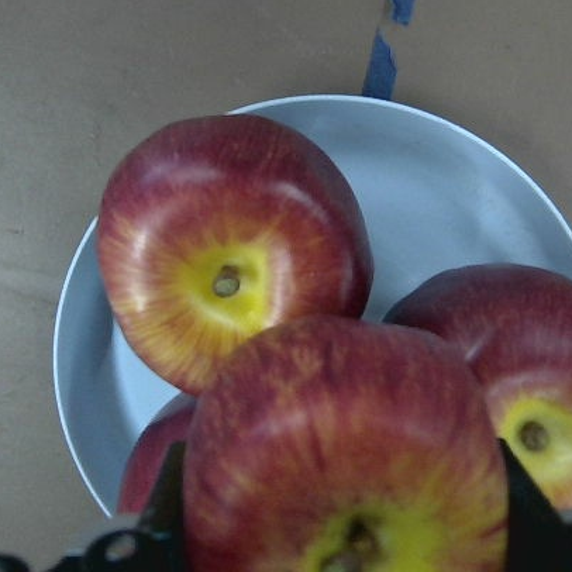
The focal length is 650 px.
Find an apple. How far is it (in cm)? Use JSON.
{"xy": [343, 452], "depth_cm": 11.3}
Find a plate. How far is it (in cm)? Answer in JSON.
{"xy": [445, 202], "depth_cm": 21.5}
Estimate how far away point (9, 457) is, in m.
0.25
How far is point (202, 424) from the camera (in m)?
0.13
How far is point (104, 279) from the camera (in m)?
0.17
